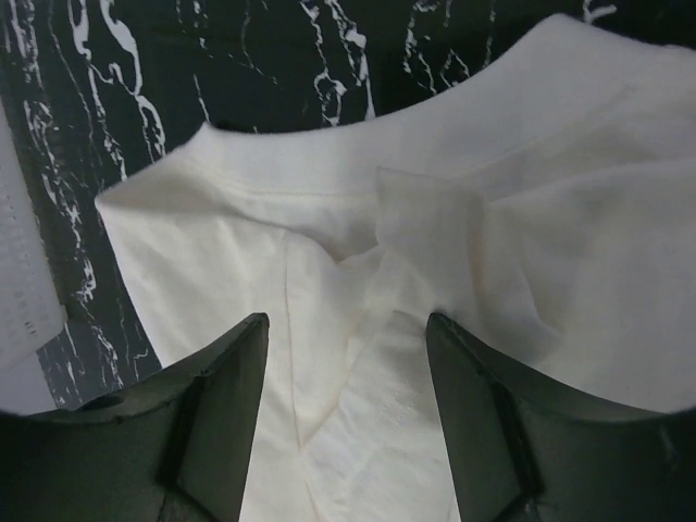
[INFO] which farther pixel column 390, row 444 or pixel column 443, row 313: pixel column 390, row 444
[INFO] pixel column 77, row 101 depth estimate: 10 inches
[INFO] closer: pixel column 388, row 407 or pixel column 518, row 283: pixel column 518, row 283
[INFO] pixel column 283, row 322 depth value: 7 inches
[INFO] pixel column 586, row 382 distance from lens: 5 inches
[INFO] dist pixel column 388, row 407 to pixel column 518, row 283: 3 inches
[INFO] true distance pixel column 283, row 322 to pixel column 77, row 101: 8 inches
